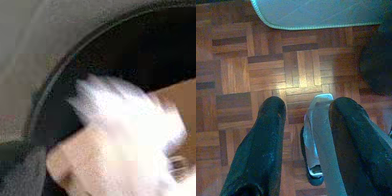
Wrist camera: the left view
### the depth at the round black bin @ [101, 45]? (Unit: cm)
36.6 cm.

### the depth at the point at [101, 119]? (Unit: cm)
36.5 cm.

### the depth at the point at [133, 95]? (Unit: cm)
37.0 cm.

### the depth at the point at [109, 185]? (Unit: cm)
33.4 cm.

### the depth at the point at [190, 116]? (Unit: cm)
37.2 cm.

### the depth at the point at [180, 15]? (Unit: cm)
36.5 cm.

